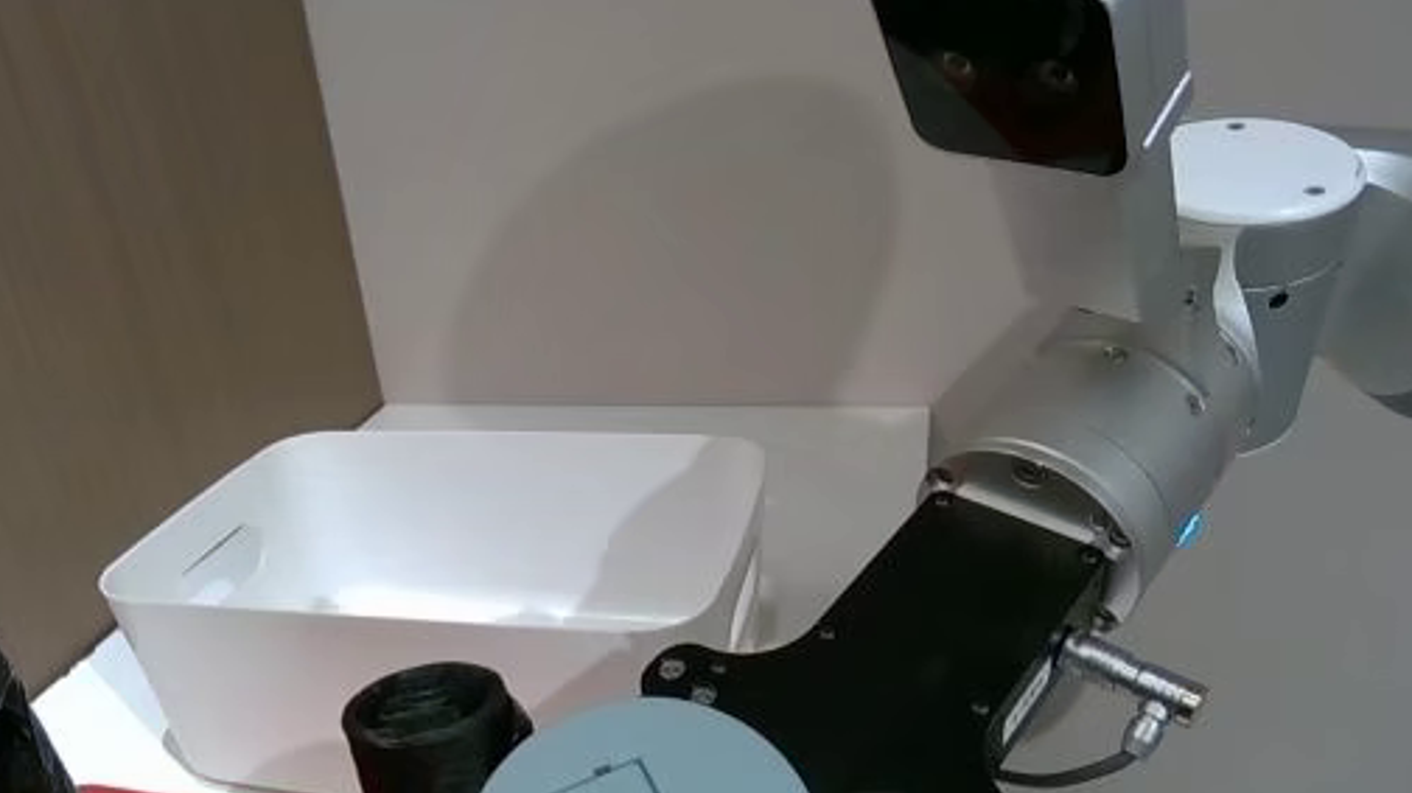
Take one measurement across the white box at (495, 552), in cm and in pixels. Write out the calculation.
True size ≈ 32.5 cm
Endpoints: (153, 681), (759, 454)
Apparent size = √((759 − 153)² + (681 − 454)²) = 647 px
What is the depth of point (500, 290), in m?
0.947
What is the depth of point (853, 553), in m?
0.710
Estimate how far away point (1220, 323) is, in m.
0.276
